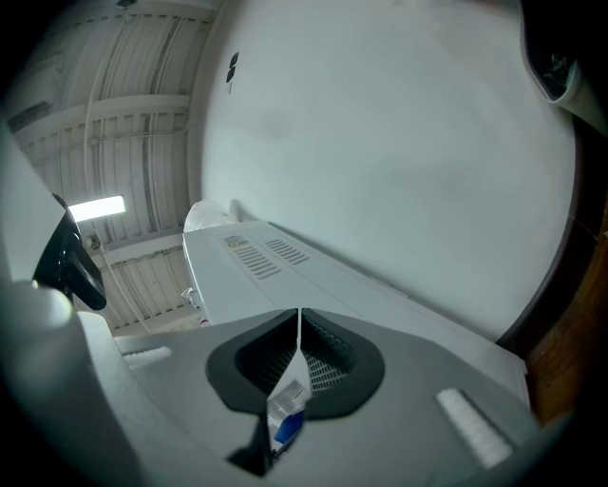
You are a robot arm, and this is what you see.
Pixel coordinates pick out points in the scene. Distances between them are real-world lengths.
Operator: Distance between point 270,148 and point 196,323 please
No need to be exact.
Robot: about 3698 mm
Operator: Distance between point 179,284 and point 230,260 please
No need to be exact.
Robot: about 2912 mm
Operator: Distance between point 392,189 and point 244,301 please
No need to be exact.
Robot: about 307 mm
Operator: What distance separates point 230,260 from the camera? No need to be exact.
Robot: about 270 mm
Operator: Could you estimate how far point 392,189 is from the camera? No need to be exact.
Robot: about 230 mm
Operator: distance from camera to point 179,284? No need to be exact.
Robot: about 2125 mm
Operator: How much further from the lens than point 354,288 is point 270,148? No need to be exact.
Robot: about 223 mm
